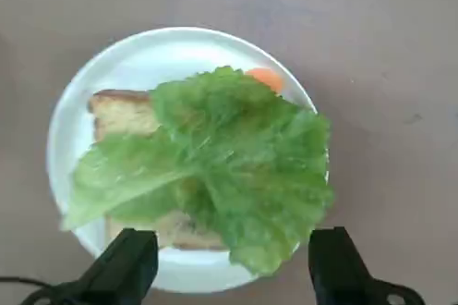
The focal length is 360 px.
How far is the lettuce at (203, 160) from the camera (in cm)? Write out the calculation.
True size ≈ 14.5 cm
Edges: (106, 137), (332, 192)
Apparent size = √((332 - 106)² + (192 - 137)²) = 233 px
Depth = focal length × true size / apparent size = 360 × 14.5 / 233 = 22.4 cm
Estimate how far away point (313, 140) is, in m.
0.21
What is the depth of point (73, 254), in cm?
27.3
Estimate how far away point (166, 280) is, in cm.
25.9
